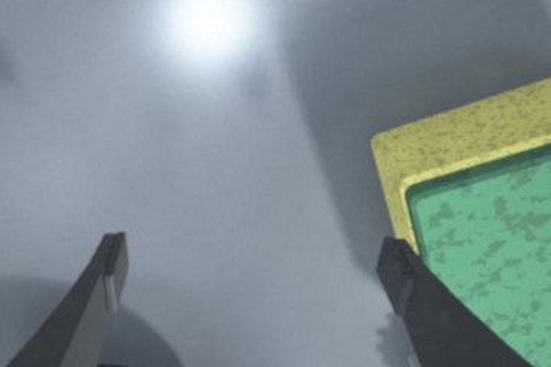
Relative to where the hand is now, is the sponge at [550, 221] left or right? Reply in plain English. In this image, the sponge at [550, 221] sits on the gripper's right.
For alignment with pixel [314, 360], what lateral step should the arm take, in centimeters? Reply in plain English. Measured left/right from the fingertips, pixel [314, 360] sits 3.1cm right.
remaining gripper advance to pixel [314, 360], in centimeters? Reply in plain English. Looking down the gripper's axis, the fingertips are behind pixel [314, 360] by 3.3cm.
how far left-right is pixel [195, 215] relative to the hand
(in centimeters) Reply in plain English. The left-right offset of pixel [195, 215] with respect to the end effector is 1.7cm left.
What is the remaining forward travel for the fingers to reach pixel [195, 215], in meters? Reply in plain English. The approach-axis offset between the TCP and pixel [195, 215] is 0.035m.
